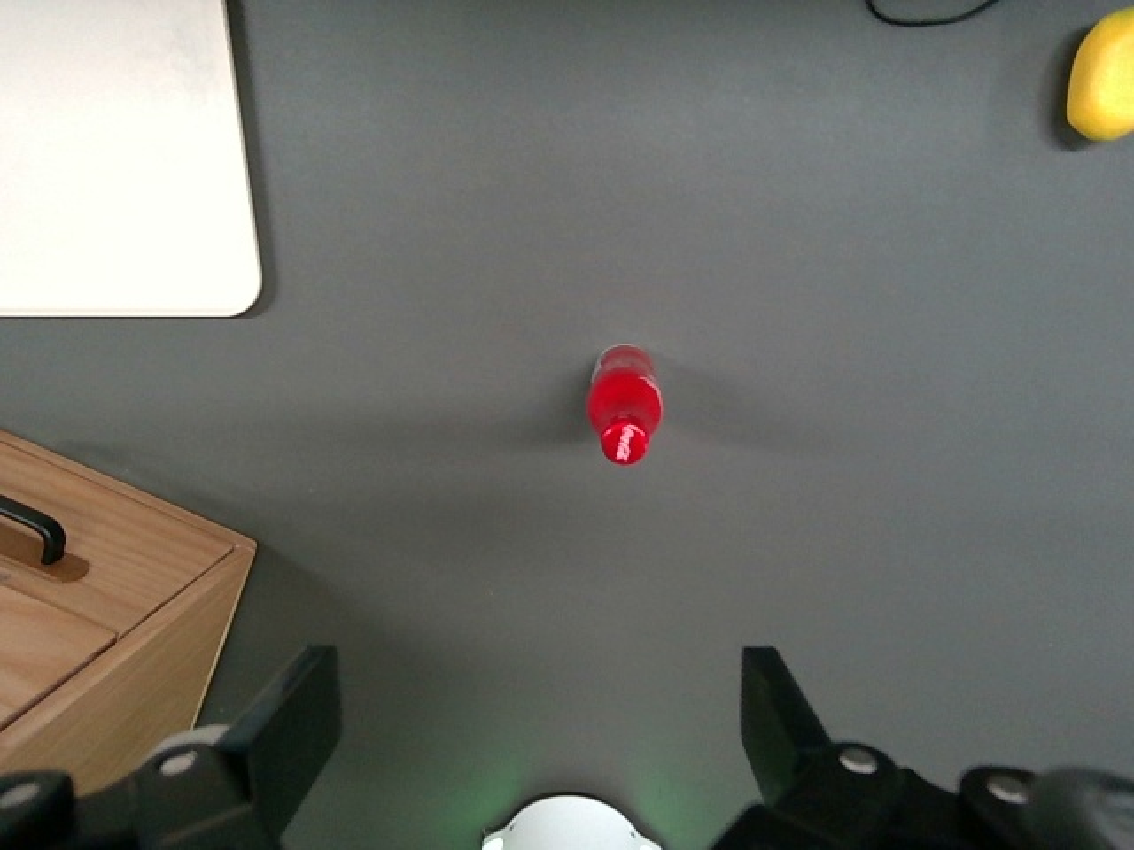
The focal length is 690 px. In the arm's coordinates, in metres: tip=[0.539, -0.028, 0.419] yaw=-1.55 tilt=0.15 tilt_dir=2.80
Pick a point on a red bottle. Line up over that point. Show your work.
Red bottle: pixel (624, 404)
Going straight down, the gripper lands at: (592, 349)
Offset right in the picture ≈ 0.025 m
Offset up in the picture ≈ -0.011 m
Picture right, in the arm's axes = (cos(yaw), sin(yaw)) = (cos(-1.55), sin(-1.55)) = (0.021, -1.000)
Picture up, in the arm's axes = (-sin(yaw), cos(yaw)) = (1.000, 0.021)
Move = offset right × picture right + offset up × picture up = 0.025 × (0.021, -1.000) + (-0.011) × (1.000, 0.021) = (-0.010, -0.025) m
Goal = tip + move = (0.539, -0.028) + (-0.010, -0.025) = (0.529, -0.053) m
Length of the move = √((-0.010)² + (-0.025)²) = 0.027 m
Lined up before moving (within 0.02 m)? 0.027 ≥ 0.02, so no
